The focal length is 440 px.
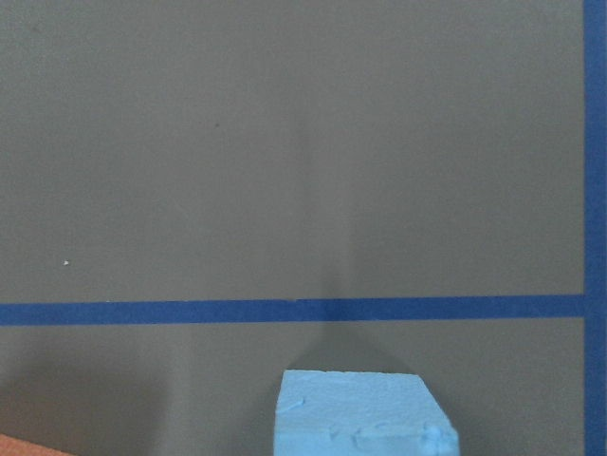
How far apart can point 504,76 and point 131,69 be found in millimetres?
161

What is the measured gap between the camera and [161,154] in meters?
0.192

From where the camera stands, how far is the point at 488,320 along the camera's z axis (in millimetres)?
193

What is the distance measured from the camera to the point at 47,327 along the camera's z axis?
196mm

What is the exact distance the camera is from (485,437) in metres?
0.195

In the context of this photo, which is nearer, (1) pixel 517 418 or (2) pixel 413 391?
(2) pixel 413 391

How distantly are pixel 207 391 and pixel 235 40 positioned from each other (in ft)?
0.506

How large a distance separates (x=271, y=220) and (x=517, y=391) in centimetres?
13.2

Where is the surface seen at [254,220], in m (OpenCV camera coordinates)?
(-0.021, -0.004, 0.193)

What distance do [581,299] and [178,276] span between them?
0.177m

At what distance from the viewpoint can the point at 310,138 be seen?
0.191 m

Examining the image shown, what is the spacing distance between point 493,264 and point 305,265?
82 millimetres

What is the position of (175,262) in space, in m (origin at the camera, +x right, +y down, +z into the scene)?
(-0.056, 0.014, 0.194)

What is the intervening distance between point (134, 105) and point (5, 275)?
0.312 feet

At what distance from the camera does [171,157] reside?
0.192 m

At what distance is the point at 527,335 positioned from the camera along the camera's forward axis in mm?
193

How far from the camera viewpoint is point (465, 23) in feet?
0.615

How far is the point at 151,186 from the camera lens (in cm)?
19.3

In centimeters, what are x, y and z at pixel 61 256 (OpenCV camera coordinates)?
(-10.7, 1.2, 19.5)
